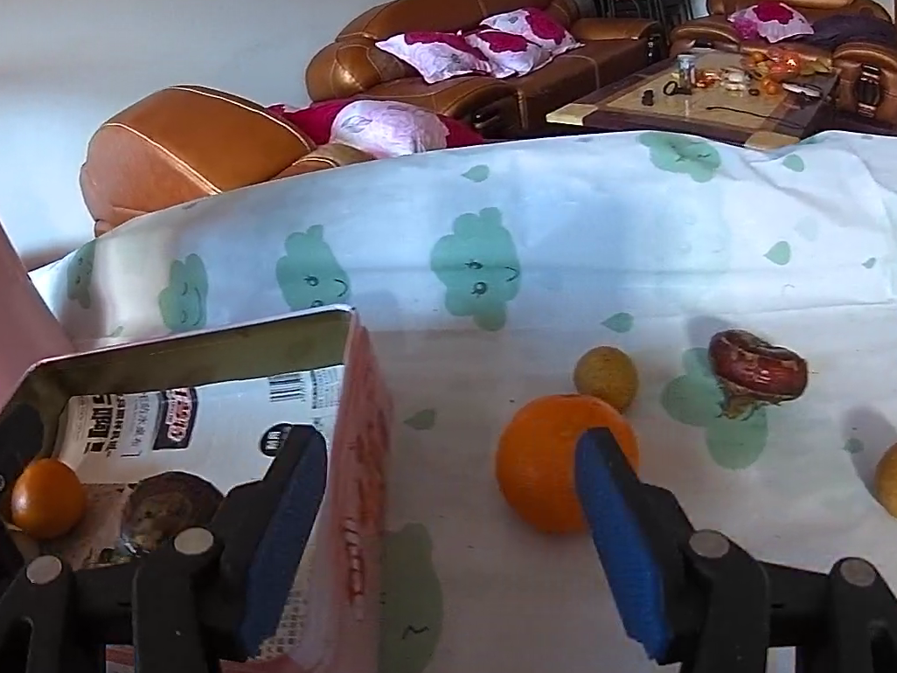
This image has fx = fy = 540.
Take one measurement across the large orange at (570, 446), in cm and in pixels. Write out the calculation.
True size ≈ 4.6 cm
Opposite edges: (516, 515), (606, 402)
Apparent size = √((606 − 516)² + (515 − 402)²) = 144 px
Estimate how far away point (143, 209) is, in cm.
128.5
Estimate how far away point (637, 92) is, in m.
1.68
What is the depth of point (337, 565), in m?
0.13
